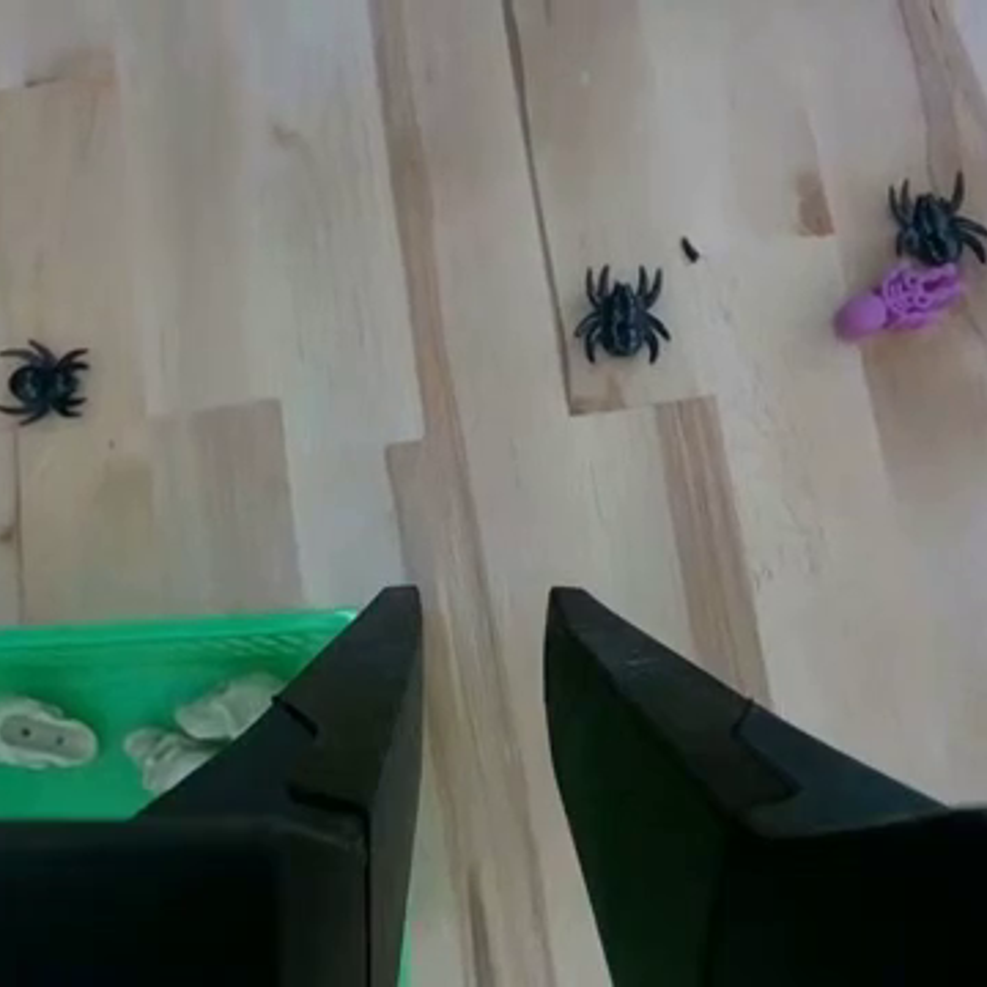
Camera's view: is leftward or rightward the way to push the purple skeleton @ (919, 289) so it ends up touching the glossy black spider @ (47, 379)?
Leftward
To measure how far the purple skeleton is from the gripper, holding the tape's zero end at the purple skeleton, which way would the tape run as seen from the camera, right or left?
Left
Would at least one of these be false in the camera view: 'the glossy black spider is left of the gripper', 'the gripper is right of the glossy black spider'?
No
